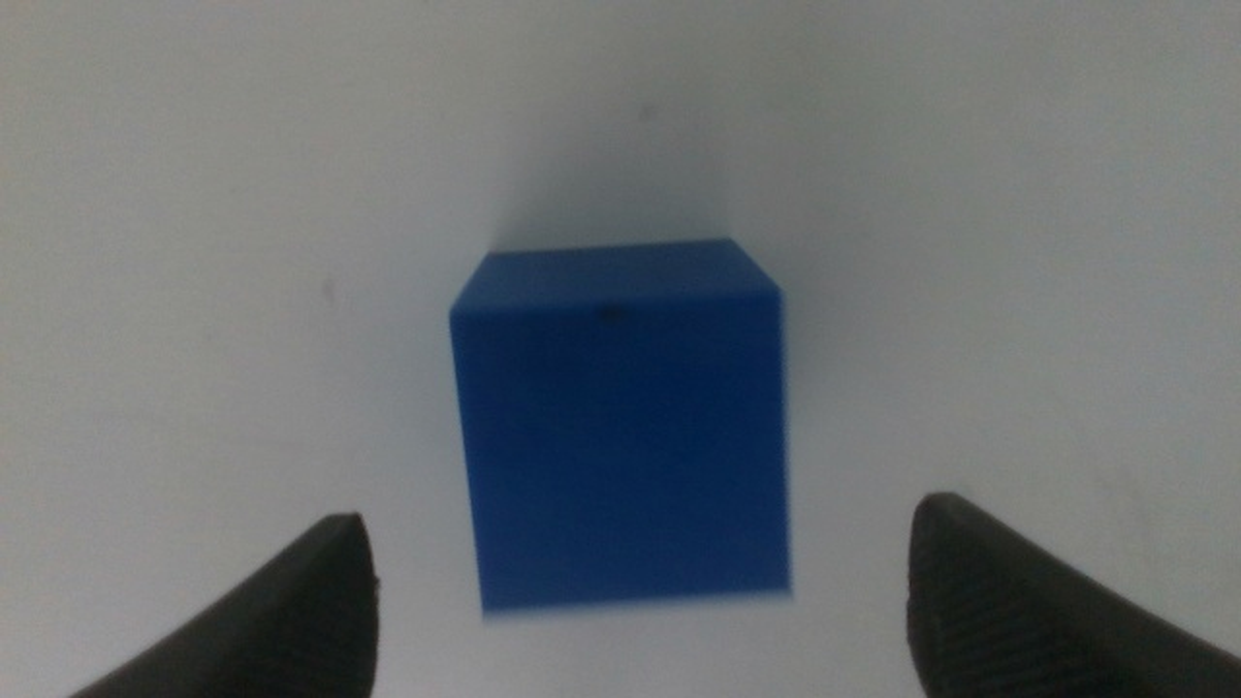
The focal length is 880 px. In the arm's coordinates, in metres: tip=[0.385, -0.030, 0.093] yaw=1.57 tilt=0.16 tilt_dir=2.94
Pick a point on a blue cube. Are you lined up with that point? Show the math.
Blue cube: pixel (625, 421)
Where the gripper would land: (649, 509)
Error right in the image: about -0.003 m
Error up in the image: about 0.014 m
Image right, in the arm's axes = (cos(yaw), sin(yaw)) = (cos(1.57), sin(1.57)) = (0.001, 1.000)
Image up, in the arm's axes = (-sin(yaw), cos(yaw)) = (-1.000, 0.001)
Move = error right * image right + error up * image up = -0.003 * (0.001, 1.000) + 0.014 * (-1.000, 0.001) = (-0.014, -0.003) m
Target = tip + move = (0.385, -0.030) + (-0.014, -0.003) = (0.371, -0.033) m
Length of the move = sqrt((-0.014)^2 + (-0.003)^2) = 0.014 m
Lined up (within 0.02 m)? 0.014 < 0.02, so yes
